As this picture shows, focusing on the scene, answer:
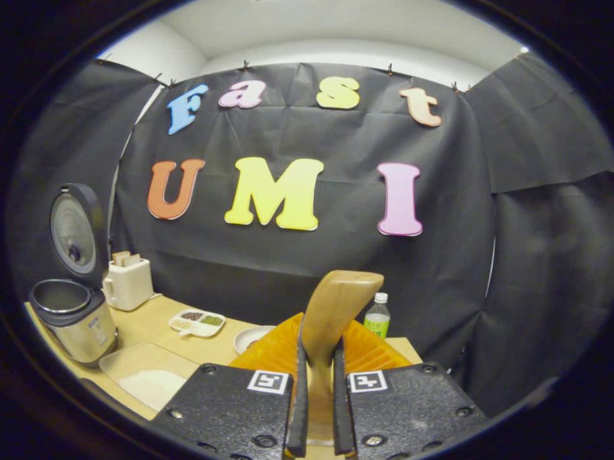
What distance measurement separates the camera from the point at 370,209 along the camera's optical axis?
2.349 ft

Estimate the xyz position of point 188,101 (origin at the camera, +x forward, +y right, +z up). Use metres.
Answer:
(0.815, -0.688, 0.832)

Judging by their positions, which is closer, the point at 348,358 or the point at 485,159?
the point at 348,358

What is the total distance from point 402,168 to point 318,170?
1.080 ft

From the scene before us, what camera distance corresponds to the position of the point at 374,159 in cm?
74.1

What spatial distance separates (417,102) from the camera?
28.58 inches

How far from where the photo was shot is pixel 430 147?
27.30 inches

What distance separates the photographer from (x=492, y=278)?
1.913ft

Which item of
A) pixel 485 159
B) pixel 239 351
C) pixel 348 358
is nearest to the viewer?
pixel 348 358

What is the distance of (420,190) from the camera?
27.10 inches

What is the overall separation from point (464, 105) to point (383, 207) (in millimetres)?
880

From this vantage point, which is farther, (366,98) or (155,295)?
(366,98)

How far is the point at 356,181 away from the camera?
73.7cm

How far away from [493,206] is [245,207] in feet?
3.433

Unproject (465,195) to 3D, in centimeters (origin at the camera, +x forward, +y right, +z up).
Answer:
(65.9, 64.1, 16.4)

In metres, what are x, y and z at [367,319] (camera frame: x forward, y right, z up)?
(0.438, 0.142, -0.242)

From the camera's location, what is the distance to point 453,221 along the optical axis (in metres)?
0.664

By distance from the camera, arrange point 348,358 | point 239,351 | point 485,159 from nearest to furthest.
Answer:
1. point 348,358
2. point 239,351
3. point 485,159

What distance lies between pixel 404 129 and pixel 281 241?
0.742 meters

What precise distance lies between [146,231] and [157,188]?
0.769 feet

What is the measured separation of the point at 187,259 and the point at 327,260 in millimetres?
562

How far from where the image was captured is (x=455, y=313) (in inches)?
24.70

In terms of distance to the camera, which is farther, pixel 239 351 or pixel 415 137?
pixel 415 137
